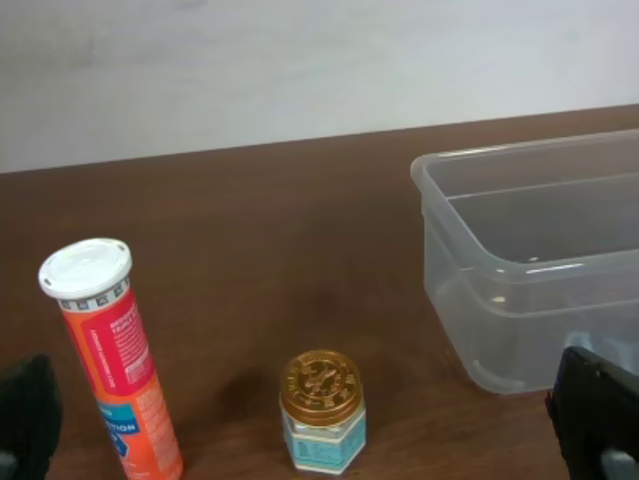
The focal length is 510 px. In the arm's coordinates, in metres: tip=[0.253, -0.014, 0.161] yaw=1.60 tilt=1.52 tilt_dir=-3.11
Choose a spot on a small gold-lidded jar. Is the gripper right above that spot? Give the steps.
Small gold-lidded jar: pixel (321, 379)
Going straight down, the gripper lands: below the image
Gap right in the image ≈ -0.001 m
Gap up in the image ≈ 0.107 m
Image right, in the arm's axes = (cos(yaw), sin(yaw)) = (cos(1.60), sin(1.60)) = (-0.029, 1.000)
Image up, in the arm's axes = (-sin(yaw), cos(yaw)) = (-1.000, -0.029)
Move = gap right × image right + gap up × image up = -0.001 × (-0.029, 1.000) + 0.107 × (-1.000, -0.029) = (-0.107, -0.004) m
Target = tip + move = (0.253, -0.014) + (-0.107, -0.004) = (0.146, -0.018) m
Distance to move = √((-0.107)² + (-0.004)²) = 0.107 m
Lined up (within 0.02 m)? 0.107 ≥ 0.02, so no
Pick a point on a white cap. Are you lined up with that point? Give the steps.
White cap: pixel (85, 267)
Going straight down, the gripper lands: below the image
Gap right in the image ≈ -0.088 m
Gap up in the image ≈ 0.093 m
Image right, in the arm's axes = (cos(yaw), sin(yaw)) = (cos(1.60), sin(1.60)) = (-0.029, 1.000)
Image up, in the arm's axes = (-sin(yaw), cos(yaw)) = (-1.000, -0.029)
Move = gap right × image right + gap up × image up = -0.088 × (-0.029, 1.000) + 0.093 × (-1.000, -0.029) = (-0.090, -0.091) m
Target = tip + move = (0.253, -0.014) + (-0.090, -0.091) = (0.163, -0.105) m
Distance to move = √((-0.090)² + (-0.091)²) = 0.128 m
Lined up (within 0.02 m)? 0.128 ≥ 0.02, so no
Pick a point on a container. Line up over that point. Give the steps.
Container: pixel (535, 218)
Going straight down, the gripper lands: below the image
Gap right in the image ≈ 0.160 m
Gap up in the image ≈ 0.258 m
Image right, in the arm's axes = (cos(yaw), sin(yaw)) = (cos(1.60), sin(1.60)) = (-0.029, 1.000)
Image up, in the arm's axes = (-sin(yaw), cos(yaw)) = (-1.000, -0.029)
Move = gap right × image right + gap up × image up = 0.160 × (-0.029, 1.000) + 0.258 × (-1.000, -0.029) = (-0.263, 0.153) m
Target = tip + move = (0.253, -0.014) + (-0.263, 0.153) = (-0.010, 0.139) m
Distance to move = √((-0.263)² + 0.153²) = 0.304 m
Lined up before the move (within 0.02 m)? 0.304 ≥ 0.02, so no
